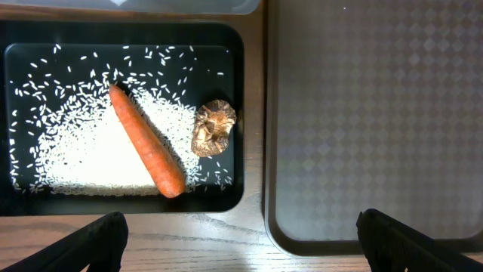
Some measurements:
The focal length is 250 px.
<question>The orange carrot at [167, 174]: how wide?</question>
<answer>Just about 24 mm.</answer>
